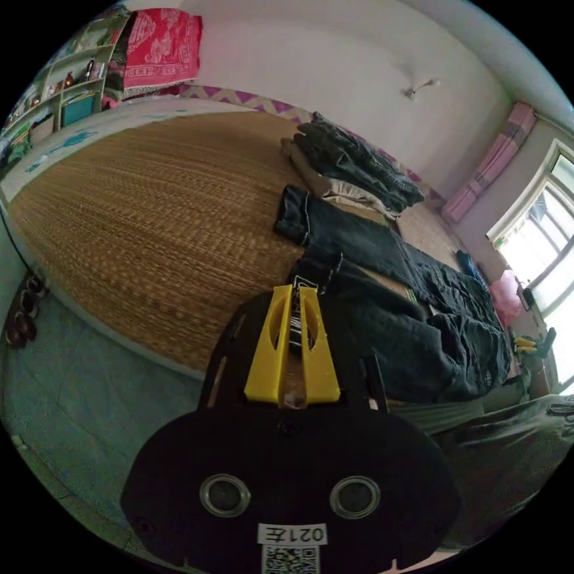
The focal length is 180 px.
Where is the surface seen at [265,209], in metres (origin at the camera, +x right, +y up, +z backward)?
(-0.041, 0.142, -0.323)

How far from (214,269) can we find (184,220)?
0.345 ft

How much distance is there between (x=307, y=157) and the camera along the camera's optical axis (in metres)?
0.456

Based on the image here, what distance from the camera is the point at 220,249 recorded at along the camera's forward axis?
23.3cm

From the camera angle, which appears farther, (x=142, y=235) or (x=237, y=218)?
(x=237, y=218)

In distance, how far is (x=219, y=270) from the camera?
214 millimetres

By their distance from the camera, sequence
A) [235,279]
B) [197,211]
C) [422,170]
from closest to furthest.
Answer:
[235,279] → [197,211] → [422,170]

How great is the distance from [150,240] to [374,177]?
0.564 metres

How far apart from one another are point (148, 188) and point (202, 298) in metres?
0.264

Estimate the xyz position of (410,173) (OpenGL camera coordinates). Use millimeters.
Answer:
(1480, 1375, -1665)

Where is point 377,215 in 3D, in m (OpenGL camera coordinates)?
(0.290, 0.234, -0.526)

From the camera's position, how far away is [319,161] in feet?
1.387

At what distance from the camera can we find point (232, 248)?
24.1cm

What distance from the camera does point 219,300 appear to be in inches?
7.59

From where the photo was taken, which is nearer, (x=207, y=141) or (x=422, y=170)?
(x=207, y=141)

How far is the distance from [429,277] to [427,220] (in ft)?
3.116

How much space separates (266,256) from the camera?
254 mm

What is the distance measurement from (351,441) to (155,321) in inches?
7.56

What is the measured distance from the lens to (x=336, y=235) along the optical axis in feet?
1.111

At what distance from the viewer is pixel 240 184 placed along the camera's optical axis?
1.146 ft

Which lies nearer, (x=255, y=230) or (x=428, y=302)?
(x=255, y=230)

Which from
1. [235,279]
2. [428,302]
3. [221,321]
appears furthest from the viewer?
[428,302]

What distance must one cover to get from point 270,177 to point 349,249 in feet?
0.900
